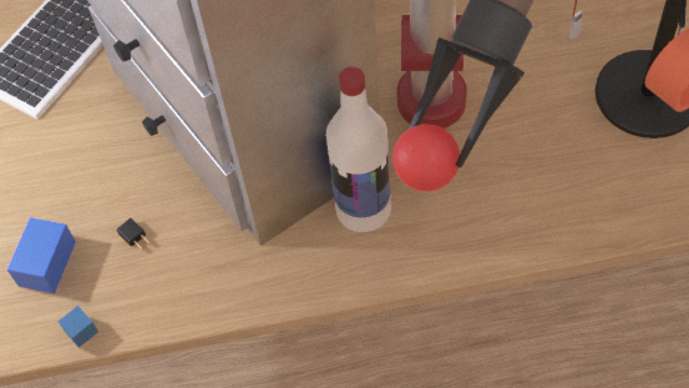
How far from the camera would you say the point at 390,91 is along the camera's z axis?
163.9cm

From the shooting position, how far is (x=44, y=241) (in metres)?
1.49

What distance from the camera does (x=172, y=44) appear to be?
4.028 ft

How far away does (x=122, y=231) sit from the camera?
1.53 meters

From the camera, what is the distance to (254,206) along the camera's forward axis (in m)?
1.44

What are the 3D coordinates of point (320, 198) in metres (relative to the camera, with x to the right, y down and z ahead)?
(-0.032, 0.007, 1.532)

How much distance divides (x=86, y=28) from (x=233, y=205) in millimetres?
448

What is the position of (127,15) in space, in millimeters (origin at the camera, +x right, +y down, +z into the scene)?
(-261, -215, 1347)

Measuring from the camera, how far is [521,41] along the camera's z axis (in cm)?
117.4

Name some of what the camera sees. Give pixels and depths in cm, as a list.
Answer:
- block [41,255]: 147.5 cm
- bottle [359,157]: 136.2 cm

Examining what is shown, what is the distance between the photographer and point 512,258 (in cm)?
148.8

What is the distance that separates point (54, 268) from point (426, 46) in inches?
22.49

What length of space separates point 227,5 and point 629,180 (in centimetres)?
68.2

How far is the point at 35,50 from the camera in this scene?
1696mm
